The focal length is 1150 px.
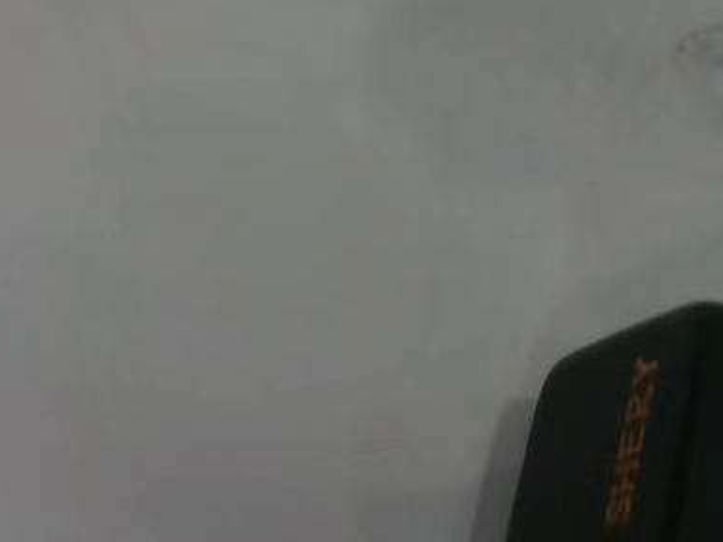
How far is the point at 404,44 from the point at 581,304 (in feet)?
0.295

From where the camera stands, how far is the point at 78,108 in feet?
1.089

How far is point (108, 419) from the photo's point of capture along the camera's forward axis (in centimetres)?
29.4

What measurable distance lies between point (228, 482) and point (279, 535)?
0.018m

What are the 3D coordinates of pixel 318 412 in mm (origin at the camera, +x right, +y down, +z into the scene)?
(-11, 35, 286)

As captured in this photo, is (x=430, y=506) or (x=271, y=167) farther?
(x=271, y=167)

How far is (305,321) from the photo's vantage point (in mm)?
296

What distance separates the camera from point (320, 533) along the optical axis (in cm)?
27.5

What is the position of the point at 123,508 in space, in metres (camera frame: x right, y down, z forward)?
(-0.059, 0.059, 0.284)

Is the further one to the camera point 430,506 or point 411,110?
point 411,110

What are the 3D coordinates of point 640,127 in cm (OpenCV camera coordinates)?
(7.1, -3.7, 30.2)

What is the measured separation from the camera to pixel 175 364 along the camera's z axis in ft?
0.974

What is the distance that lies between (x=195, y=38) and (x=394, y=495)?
146mm

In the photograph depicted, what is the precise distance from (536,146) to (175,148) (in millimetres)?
99

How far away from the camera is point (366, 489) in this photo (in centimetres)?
27.7

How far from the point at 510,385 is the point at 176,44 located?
0.141m

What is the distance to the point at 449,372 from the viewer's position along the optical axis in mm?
285

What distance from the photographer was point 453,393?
0.283 meters

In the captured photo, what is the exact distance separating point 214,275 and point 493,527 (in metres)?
0.096

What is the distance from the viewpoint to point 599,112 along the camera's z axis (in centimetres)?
30.5
